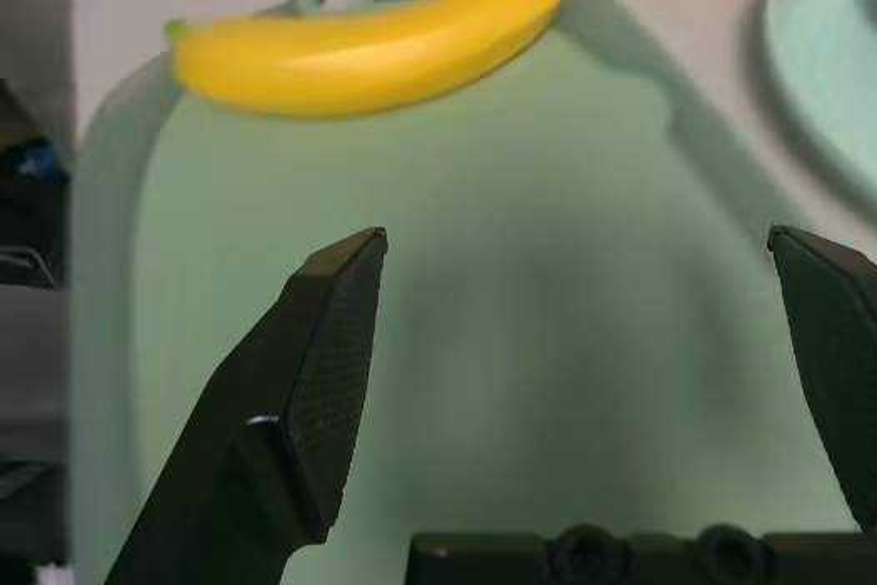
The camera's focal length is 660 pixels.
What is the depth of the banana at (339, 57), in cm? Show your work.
Real size ~ 13.7 cm
Endpoints: (186, 86), (551, 19)
Apparent size = sqrt((551 - 186)**2 + (86 - 19)**2) = 371 px
Depth = focal length * real size / apparent size = 660 * 13.7 / 371 = 24.4 cm
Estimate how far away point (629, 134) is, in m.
0.23
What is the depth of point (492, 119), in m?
0.24
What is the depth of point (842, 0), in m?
0.26
